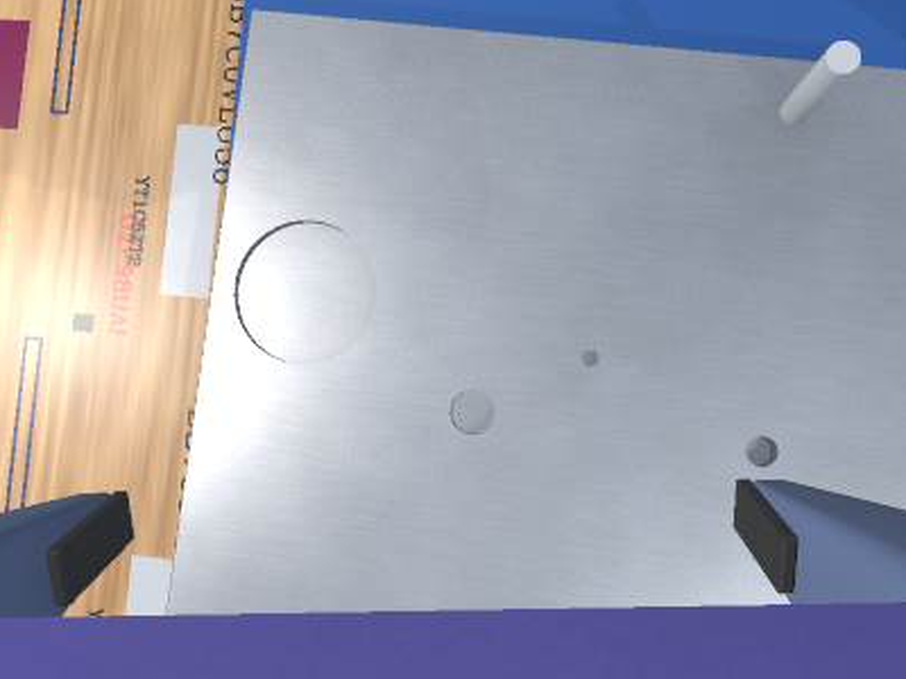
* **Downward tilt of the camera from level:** 82°
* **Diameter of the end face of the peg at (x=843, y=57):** 8 mm
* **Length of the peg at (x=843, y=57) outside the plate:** 35 mm
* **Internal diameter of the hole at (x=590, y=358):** 5 mm
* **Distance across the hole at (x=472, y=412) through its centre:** 13 mm
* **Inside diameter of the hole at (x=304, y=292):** 43 mm
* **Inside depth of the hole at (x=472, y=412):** 4 mm
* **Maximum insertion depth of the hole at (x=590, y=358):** 3 mm
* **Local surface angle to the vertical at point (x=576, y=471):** 90°
